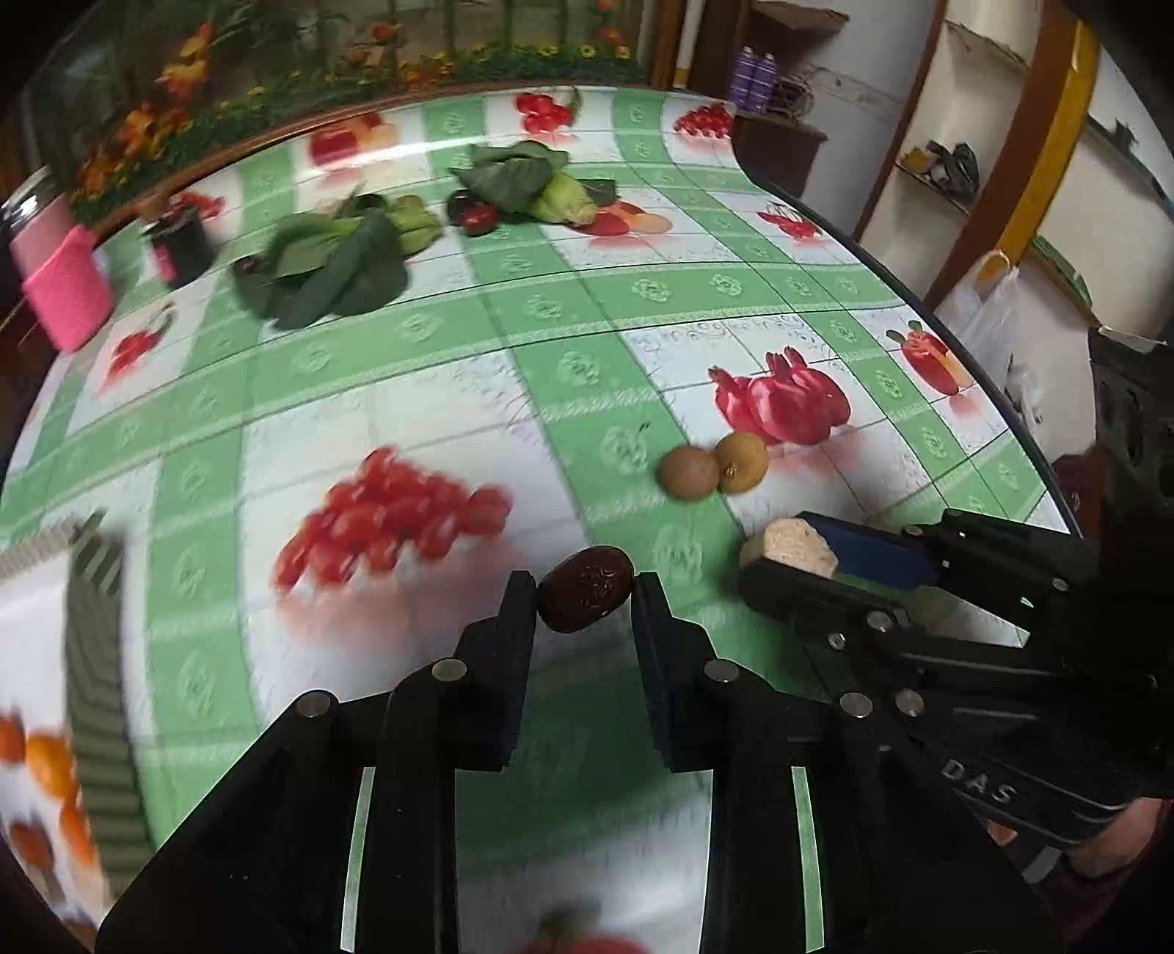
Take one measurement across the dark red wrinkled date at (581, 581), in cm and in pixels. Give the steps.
Physical size ~ 1.8 cm
Edges: (568, 559), (602, 617)
Size in pixels = sqrt((602 - 568)**2 + (617 - 559)**2) = 67 px
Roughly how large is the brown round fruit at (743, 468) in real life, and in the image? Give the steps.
Physical size ~ 2.3 cm
Edges: (738, 432), (746, 491)
Size in pixels = sqrt((746 - 738)**2 + (491 - 432)**2) = 60 px
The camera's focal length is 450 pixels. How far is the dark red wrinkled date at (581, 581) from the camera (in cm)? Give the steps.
Distance from the camera = focal length * physical size / size in pixels = 450 * 1.8 / 67 = 12.1 cm
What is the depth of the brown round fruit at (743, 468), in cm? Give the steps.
Distance from the camera = focal length * physical size / size in pixels = 450 * 2.3 / 60 = 17.2 cm
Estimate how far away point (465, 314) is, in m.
0.225
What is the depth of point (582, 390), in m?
0.202
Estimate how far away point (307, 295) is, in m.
0.210
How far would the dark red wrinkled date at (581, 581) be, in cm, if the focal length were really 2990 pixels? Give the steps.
Distance from the camera = focal length * physical size / size in pixels = 2990 * 1.8 / 67 = 80.3 cm
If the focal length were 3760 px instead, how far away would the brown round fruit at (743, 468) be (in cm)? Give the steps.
Distance from the camera = focal length * physical size / size in pixels = 3760 * 2.3 / 60 = 144.1 cm
